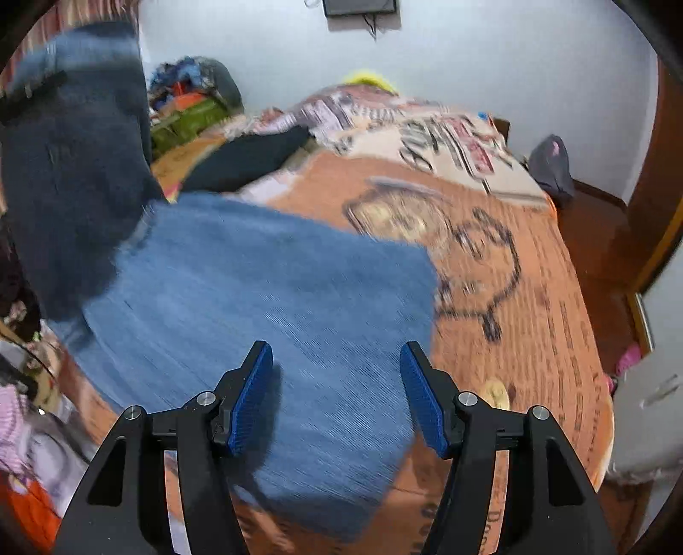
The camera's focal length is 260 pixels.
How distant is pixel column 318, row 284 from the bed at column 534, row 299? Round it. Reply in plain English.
The real-world distance between the bed at column 534, row 299 and pixel column 318, row 284 is approximately 24 centimetres.
